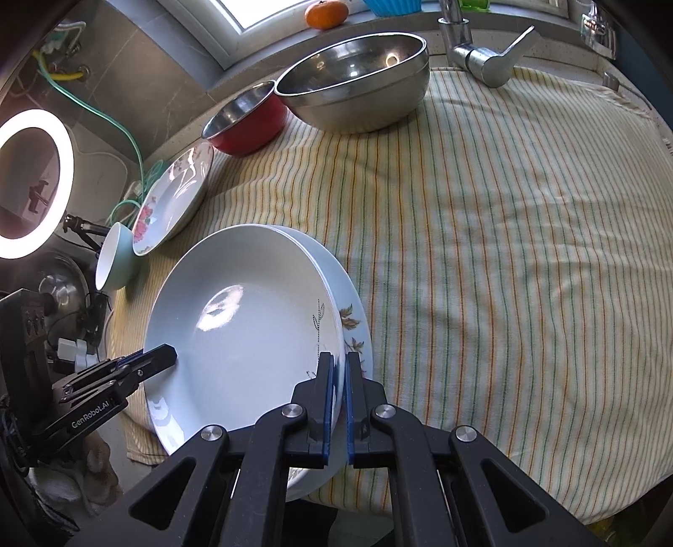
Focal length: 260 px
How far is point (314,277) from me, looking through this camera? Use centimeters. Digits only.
14.4
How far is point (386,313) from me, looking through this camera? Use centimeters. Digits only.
15.9
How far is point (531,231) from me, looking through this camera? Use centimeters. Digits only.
13.4
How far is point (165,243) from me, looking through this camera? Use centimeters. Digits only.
28.9
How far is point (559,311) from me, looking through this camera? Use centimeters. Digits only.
11.6
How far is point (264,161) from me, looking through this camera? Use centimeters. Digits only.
24.7
